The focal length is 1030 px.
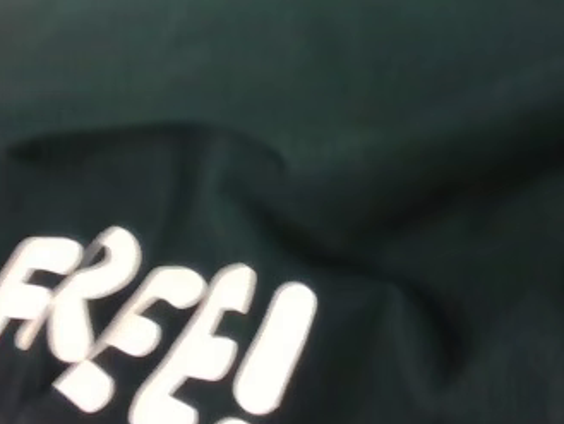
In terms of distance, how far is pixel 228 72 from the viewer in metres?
0.41

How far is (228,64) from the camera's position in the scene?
1.351ft

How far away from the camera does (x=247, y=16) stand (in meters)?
0.42

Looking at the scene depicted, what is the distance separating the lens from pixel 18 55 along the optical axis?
1.606 ft

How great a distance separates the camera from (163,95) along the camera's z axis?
41.8 centimetres

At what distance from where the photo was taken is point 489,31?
13.86 inches

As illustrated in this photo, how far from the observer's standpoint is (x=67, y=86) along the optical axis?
0.45 metres

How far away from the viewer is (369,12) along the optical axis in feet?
1.28

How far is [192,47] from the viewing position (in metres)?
0.43
